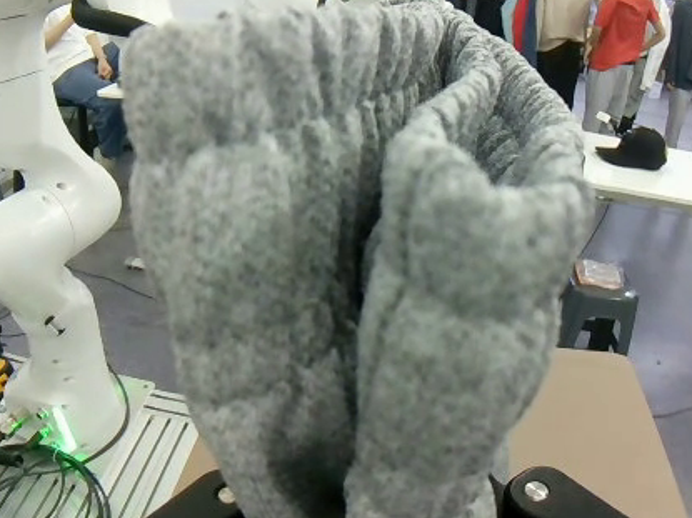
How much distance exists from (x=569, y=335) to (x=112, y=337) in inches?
68.04

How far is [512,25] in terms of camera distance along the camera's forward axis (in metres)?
3.789

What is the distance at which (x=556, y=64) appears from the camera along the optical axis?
3828mm

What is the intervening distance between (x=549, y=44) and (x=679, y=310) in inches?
80.89

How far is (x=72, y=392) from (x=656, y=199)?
1.582 m

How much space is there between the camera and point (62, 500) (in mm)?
733

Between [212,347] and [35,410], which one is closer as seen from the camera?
[212,347]

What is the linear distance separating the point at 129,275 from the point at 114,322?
0.369m

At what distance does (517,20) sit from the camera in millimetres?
3757

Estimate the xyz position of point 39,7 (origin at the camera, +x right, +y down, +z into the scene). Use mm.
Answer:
(-363, -286, 601)

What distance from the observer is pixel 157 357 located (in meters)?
2.186

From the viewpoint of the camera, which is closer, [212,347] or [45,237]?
[212,347]

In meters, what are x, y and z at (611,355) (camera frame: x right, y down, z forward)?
(0.414, 0.156, 0.882)

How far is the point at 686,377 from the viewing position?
86.35 inches

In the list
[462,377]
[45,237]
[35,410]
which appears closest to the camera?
[462,377]

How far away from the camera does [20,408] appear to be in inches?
31.23

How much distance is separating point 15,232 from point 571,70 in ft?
12.841

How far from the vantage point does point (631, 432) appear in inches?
28.77

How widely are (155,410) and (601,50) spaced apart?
3595 millimetres

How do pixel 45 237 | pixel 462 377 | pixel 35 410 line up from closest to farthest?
pixel 462 377 < pixel 45 237 < pixel 35 410

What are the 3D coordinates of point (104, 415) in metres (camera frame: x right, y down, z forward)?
(-0.361, 0.233, 0.834)

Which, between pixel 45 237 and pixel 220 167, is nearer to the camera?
pixel 220 167

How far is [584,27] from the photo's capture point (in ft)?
11.998
